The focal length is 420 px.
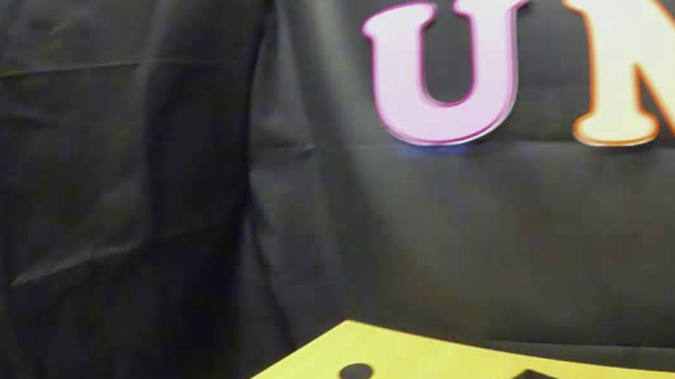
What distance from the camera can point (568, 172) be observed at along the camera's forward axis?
537 mm

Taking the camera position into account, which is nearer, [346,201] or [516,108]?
[516,108]

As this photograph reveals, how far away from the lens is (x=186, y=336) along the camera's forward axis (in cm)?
83.1

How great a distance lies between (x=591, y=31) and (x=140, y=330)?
97.5cm

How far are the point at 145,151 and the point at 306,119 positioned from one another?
0.364 m

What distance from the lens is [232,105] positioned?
948mm

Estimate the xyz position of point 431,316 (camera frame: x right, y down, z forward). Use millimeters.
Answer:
(162, 255, 707)

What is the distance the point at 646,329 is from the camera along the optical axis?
466mm

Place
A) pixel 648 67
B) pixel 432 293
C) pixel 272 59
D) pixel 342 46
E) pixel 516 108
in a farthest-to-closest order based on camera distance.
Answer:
1. pixel 272 59
2. pixel 342 46
3. pixel 432 293
4. pixel 516 108
5. pixel 648 67

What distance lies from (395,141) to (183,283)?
54.3cm

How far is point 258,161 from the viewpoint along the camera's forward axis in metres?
0.923

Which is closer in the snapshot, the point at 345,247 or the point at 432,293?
the point at 432,293

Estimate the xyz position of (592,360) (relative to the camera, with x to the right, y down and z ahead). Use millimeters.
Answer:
(383, 294, 513)

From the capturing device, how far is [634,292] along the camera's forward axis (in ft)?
1.566

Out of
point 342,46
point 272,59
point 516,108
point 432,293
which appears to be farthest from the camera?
point 272,59

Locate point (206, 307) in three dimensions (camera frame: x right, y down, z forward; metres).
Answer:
(-0.307, 0.271, 0.887)

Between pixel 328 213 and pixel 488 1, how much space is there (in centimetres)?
53.6

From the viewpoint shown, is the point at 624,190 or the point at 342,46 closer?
the point at 624,190

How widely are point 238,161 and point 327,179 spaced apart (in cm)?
25.8

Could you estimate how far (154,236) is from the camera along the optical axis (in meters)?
0.823

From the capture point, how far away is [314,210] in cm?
88.7

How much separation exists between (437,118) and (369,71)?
18.4cm

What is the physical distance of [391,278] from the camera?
760 millimetres
